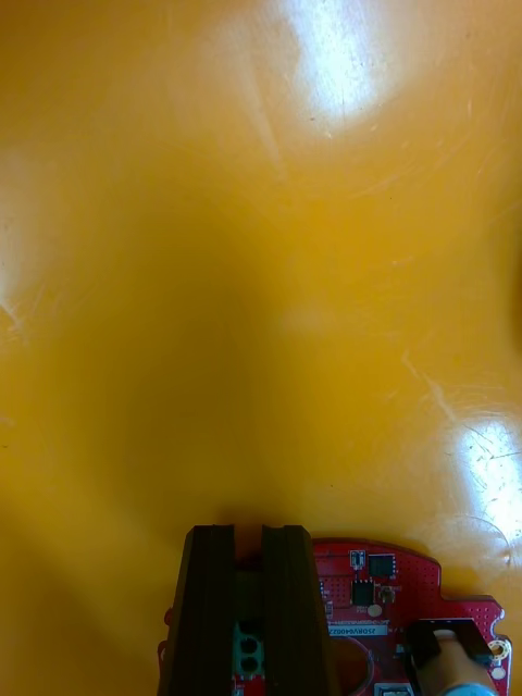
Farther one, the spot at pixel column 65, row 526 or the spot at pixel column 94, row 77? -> the spot at pixel column 65, row 526
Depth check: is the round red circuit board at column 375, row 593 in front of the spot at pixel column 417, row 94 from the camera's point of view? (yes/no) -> no
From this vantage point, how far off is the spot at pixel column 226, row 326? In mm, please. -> 87 mm
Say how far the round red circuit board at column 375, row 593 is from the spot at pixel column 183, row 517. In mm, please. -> 53 mm
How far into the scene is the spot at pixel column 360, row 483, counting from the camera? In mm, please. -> 99 mm
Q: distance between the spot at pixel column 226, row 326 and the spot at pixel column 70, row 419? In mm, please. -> 41 mm
